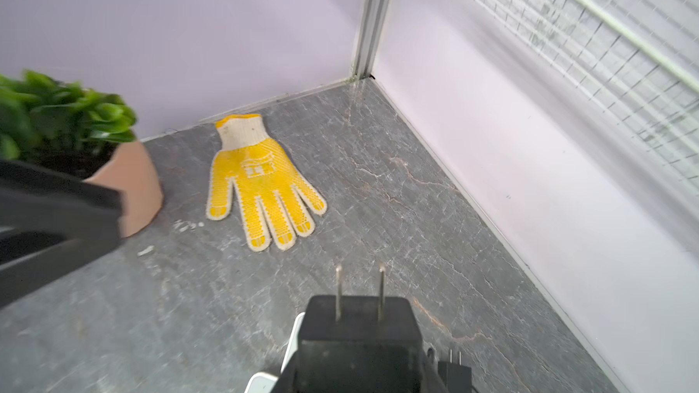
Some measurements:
For an observer opposite the camera and looking at it, does the potted plant appear to the right of the plug?

Yes

If the robot grabbed at the view's centre and missed the potted plant, on which side of the potted plant did that attempt land, left or right?

Right

Would the yellow dotted glove need a longer hook than the potted plant to pull it in to the camera?

Yes

Turn the photo upside down with a half-turn. Is the yellow dotted glove then to the left or right of the plug?

Right

If the items were numbered upward starting from the bottom of the picture, which of the plug or the potted plant gets the larger number?

The potted plant

Suppose we store range-from-camera for the yellow dotted glove and the potted plant. Which gets the minimum of the two ranges, the yellow dotted glove or the potted plant?

The potted plant

